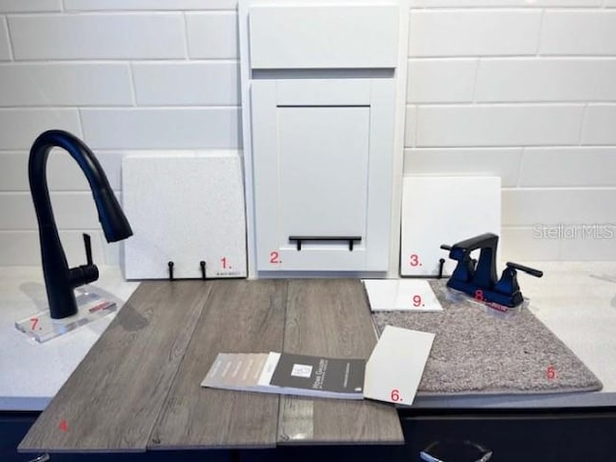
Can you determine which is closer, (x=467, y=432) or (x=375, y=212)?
(x=467, y=432)

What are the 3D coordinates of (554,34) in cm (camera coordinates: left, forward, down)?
(-58, 107, -46)

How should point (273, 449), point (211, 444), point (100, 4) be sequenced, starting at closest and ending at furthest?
point (211, 444), point (273, 449), point (100, 4)

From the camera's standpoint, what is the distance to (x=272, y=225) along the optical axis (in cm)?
113

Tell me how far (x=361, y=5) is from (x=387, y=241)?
0.55 m

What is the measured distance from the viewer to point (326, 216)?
1124 millimetres

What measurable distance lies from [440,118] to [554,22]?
0.33 m

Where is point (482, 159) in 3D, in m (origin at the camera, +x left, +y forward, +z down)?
(-0.44, 1.16, -0.18)

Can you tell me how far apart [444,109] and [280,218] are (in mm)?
485

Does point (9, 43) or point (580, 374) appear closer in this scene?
point (580, 374)

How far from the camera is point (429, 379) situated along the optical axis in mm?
774

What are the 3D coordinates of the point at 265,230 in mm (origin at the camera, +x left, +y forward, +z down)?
(106, 1137, -1)

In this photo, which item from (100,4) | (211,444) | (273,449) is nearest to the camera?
(211,444)

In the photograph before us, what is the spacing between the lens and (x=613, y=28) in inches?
42.2

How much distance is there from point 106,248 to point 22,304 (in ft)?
0.79

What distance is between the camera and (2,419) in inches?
30.9

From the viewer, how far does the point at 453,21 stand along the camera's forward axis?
106cm

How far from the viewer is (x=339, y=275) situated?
1.18 m

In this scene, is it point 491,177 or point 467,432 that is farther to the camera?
point 491,177

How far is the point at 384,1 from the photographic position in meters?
1.02

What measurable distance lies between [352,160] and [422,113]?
0.22m

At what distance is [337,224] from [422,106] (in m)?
0.36

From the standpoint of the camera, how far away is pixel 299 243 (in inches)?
44.9
